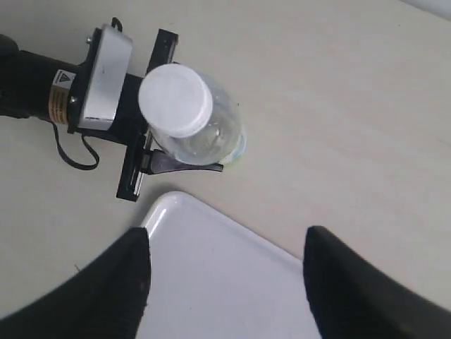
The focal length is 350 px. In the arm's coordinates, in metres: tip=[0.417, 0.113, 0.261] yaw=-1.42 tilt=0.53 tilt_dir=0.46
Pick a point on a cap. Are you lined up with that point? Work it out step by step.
Cap: pixel (175, 99)
Where the gripper would land: (263, 220)
Gap right in the image ≈ -0.036 m
Gap up in the image ≈ 0.071 m
Image right, in the arm's axes = (cos(yaw), sin(yaw)) = (cos(-1.42), sin(-1.42)) = (0.150, -0.989)
Image up, in the arm's axes = (-sin(yaw), cos(yaw)) = (0.989, 0.150)
Move = gap right × image right + gap up × image up = -0.036 × (0.150, -0.989) + 0.071 × (0.989, 0.150) = (0.065, 0.046) m
New position = tip + move = (0.417, 0.113) + (0.065, 0.046) = (0.482, 0.159) m
Distance to move = √(0.065² + 0.046²) = 0.080 m
Lined up (within 0.02 m)? 0.080 ≥ 0.02, so no
